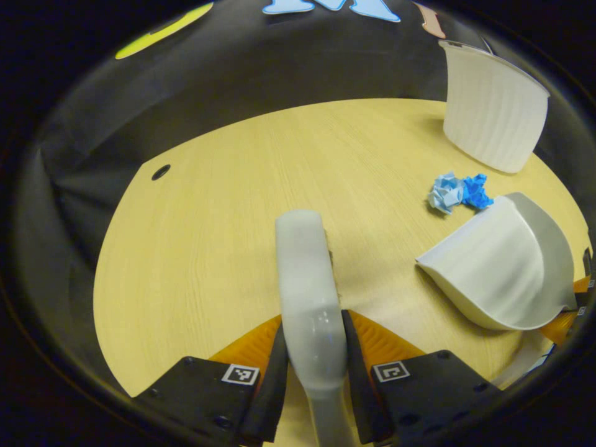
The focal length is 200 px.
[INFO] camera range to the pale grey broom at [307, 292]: 0.115 metres.
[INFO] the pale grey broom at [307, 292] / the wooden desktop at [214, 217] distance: 0.179 metres.
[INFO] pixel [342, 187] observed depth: 0.232 metres.
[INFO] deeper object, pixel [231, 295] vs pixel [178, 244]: Pixel [178, 244].
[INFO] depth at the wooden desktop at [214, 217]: 0.241 metres.
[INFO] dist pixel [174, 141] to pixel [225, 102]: 0.191 metres.
